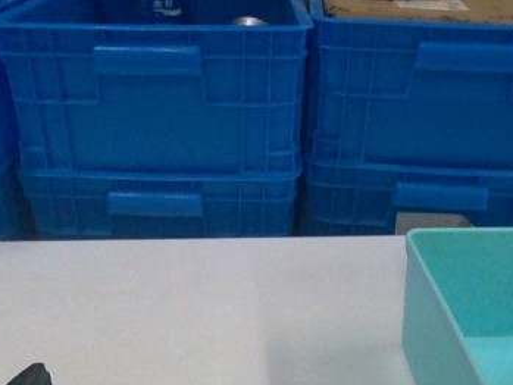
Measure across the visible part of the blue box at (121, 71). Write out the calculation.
True size ≈ 29.3 cm
Opposite edges: (7, 70), (303, 73)
Apparent size = √((303 − 7)² + (73 − 70)²) = 296 px
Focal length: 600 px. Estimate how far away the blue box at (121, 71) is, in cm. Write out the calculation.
Distance from the camera = focal length × true size / apparent size = 600 × 29.3 / 296 = 59.4 cm
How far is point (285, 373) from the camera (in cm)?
45.3
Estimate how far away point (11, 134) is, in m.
0.64
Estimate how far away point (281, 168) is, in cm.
64.8
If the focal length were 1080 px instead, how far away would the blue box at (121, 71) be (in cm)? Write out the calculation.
Distance from the camera = focal length × true size / apparent size = 1080 × 29.3 / 296 = 106.9 cm
